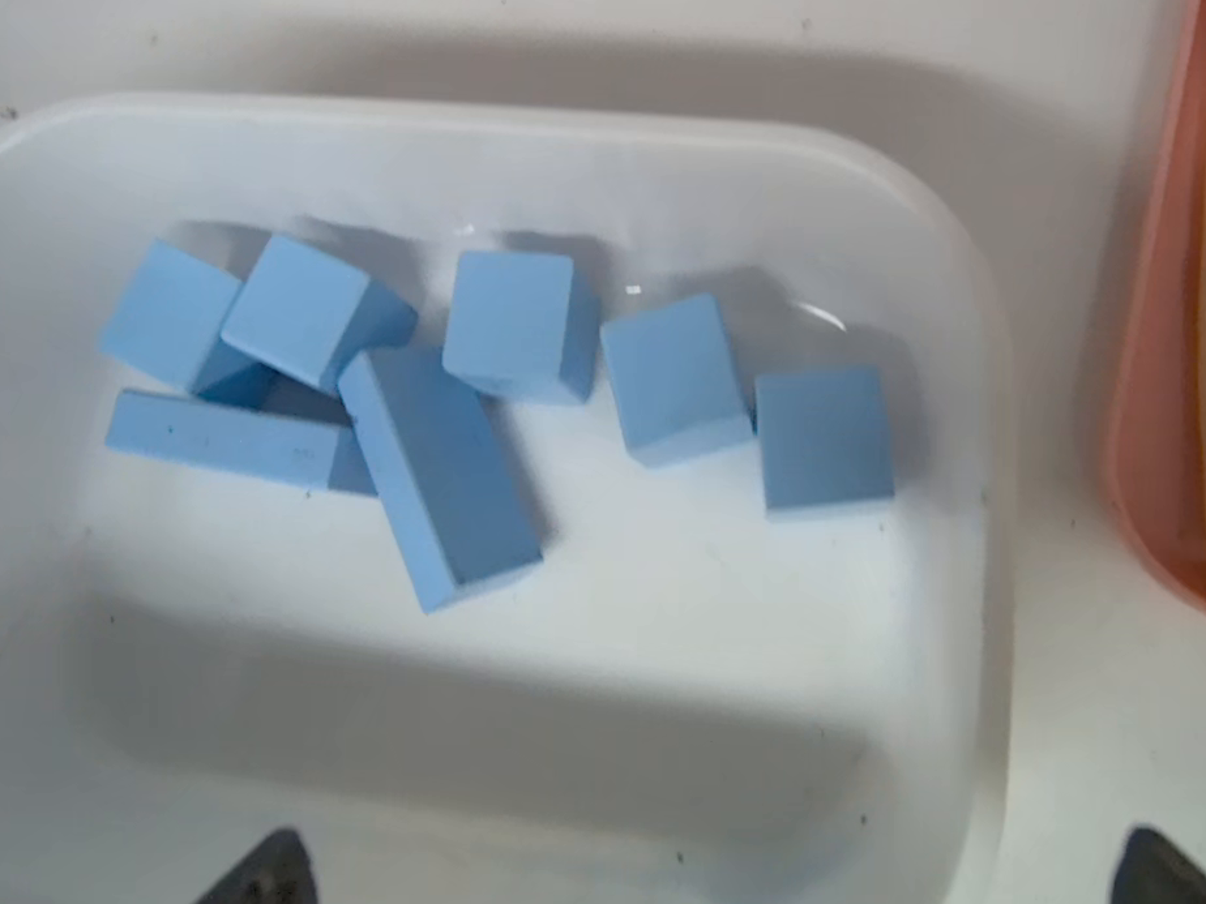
Query: If the blue block at (447, 484) had been mistakenly moved to exactly where the blue cube at (672, 369) is, which way would it need to go back in the image, left or right?
Result: left
Query: If someone subtracted the length of the white tray at (637, 788) from the length of the blue cube at (672, 369) and got a negative number, did they make an error?
Result: no
Query: Which side edge of the image is the blue cube at (672, 369) not nearer to than the blue block at (447, 484), right or left?
Result: left
